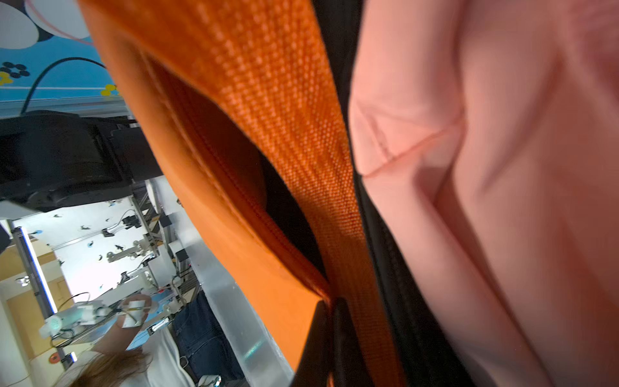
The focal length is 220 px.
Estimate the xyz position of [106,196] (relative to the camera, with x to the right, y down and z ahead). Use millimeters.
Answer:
(-265, 9, 265)

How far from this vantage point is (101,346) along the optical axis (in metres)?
0.749

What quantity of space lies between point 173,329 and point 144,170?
82.4 cm

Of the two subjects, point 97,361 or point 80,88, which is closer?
point 80,88

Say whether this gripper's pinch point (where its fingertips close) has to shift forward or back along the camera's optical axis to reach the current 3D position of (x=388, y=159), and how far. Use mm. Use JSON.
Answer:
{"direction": "back", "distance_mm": 38}

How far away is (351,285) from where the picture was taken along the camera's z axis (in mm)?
90

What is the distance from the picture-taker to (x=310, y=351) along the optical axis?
0.212 ft

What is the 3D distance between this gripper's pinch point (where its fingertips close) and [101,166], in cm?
31.3

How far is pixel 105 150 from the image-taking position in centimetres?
26.0

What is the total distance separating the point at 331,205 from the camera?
0.077 meters

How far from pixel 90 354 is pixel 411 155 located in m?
1.181

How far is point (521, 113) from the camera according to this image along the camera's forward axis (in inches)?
1.90

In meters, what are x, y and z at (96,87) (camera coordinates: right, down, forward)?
(-0.511, -0.215, 0.490)

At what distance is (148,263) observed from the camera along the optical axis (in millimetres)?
821

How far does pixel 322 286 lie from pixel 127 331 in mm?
1087

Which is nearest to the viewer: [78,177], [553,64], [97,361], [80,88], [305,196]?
[553,64]

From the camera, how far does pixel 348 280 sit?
3.53 inches

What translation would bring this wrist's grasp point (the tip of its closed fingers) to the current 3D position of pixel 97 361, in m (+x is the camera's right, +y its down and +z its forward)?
(-0.761, 0.493, 0.638)

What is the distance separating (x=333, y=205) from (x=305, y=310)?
5.6 centimetres

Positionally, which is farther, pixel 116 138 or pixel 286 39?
pixel 116 138

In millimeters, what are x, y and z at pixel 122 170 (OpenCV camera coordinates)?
(-251, -22, 271)

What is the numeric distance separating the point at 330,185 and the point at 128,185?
1.071 ft

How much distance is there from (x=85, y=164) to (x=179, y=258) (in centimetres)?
47.6

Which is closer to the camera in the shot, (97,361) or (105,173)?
(105,173)

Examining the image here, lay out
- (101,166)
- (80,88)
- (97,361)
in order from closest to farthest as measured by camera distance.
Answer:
(101,166), (80,88), (97,361)

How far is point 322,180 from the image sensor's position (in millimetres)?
71

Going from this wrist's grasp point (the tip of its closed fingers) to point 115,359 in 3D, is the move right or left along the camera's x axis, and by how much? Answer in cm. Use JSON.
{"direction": "left", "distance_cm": 72.7}
